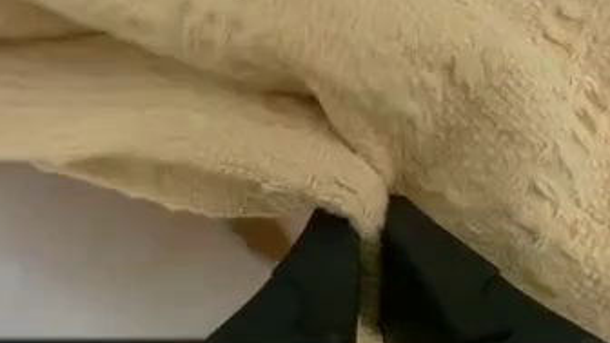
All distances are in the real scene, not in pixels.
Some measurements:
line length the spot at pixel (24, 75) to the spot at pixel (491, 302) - 10.7 centimetres
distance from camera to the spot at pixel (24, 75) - 12.6 centimetres
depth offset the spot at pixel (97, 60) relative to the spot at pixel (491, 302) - 5.5 centimetres
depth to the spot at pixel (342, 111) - 10.5 centimetres
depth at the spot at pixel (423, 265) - 7.8 centimetres
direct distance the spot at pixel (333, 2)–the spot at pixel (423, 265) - 5.1 centimetres
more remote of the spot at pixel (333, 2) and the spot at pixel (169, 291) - the spot at pixel (169, 291)
